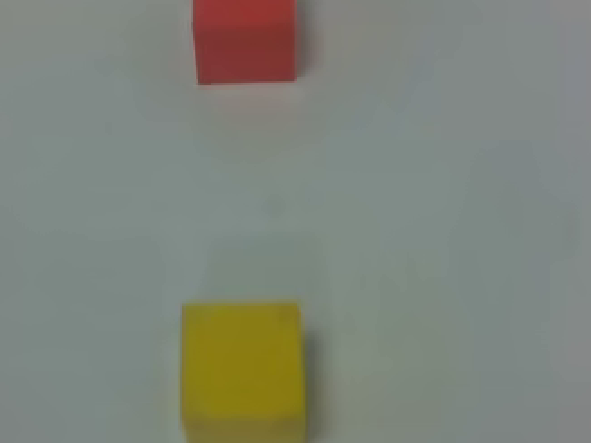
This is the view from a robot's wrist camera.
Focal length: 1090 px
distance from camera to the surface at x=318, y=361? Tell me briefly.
The surface at x=318, y=361 sits about 394mm away.

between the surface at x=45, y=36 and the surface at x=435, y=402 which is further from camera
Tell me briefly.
The surface at x=45, y=36.

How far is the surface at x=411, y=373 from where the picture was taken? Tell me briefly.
It's 392mm away.

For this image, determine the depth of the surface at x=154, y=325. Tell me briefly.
That's 399mm.

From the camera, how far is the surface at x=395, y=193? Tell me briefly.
428mm from the camera.

